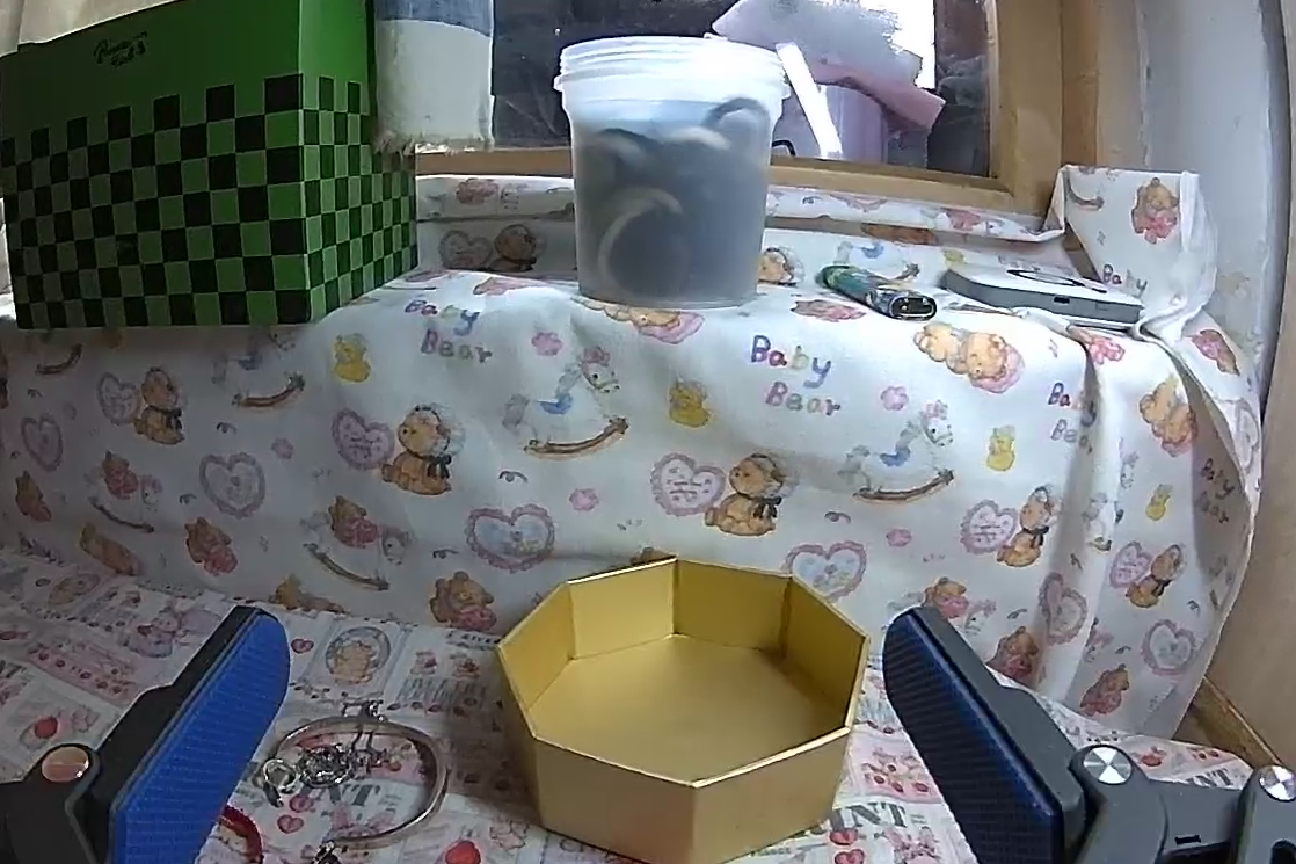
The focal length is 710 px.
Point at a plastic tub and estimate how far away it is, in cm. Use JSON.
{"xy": [669, 117], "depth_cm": 24.9}
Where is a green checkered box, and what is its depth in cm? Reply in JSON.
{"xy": [186, 159], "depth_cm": 22.8}
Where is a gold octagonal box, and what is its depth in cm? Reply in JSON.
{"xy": [682, 698], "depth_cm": 25.6}
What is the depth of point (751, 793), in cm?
17.2
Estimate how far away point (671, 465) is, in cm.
27.6
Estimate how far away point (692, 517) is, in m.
0.281
